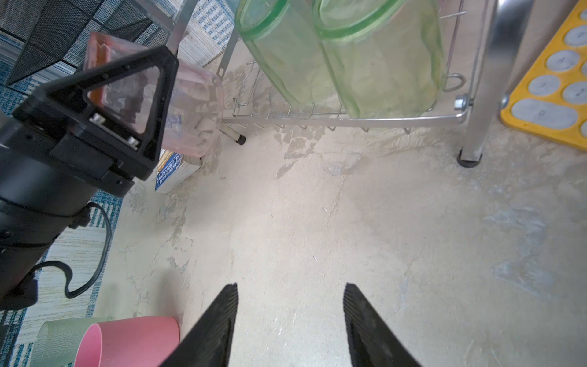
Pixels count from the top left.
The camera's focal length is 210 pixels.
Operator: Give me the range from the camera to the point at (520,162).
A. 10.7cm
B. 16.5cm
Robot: B
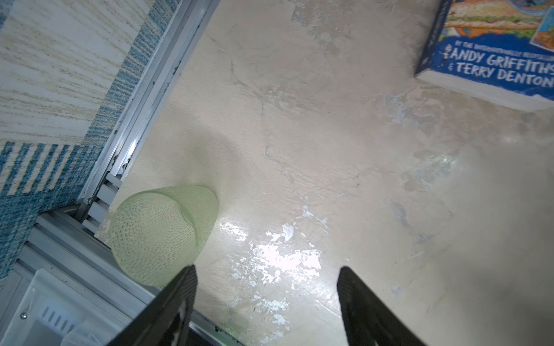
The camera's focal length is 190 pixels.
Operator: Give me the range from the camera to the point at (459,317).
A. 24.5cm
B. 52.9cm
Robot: A
